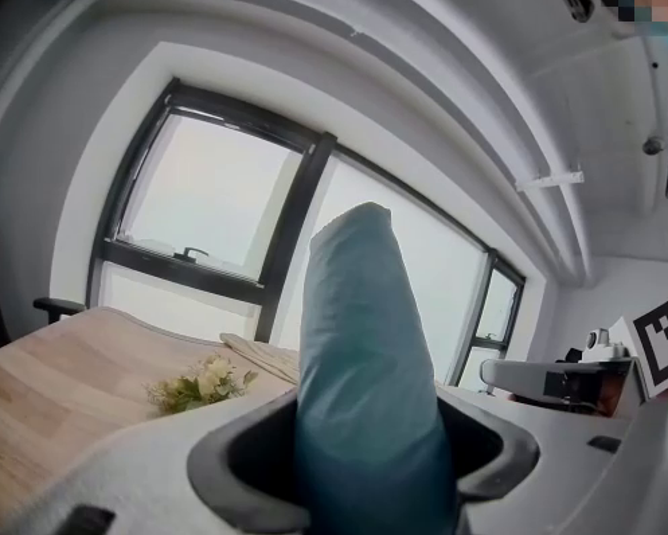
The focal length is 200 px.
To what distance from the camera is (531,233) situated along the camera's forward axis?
4.504ft

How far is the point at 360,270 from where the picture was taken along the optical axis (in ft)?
0.35

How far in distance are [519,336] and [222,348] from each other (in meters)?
2.75

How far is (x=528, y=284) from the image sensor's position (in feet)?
5.74

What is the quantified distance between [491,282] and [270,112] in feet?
7.27

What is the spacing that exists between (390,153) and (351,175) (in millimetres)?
266

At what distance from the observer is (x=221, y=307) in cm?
95.6

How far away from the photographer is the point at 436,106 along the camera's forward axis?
0.81m

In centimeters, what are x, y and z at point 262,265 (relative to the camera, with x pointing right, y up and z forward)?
(-34.1, 1.2, 96.9)

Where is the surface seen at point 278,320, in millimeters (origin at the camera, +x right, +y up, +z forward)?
(-297, -277, 1054)

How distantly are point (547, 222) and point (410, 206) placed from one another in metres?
1.16

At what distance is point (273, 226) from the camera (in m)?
1.05

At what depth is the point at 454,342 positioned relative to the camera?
153.8 centimetres

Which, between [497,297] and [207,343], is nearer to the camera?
[207,343]

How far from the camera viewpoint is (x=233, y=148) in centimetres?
95.2

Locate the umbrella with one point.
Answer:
(367, 403)

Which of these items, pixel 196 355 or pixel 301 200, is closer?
pixel 196 355
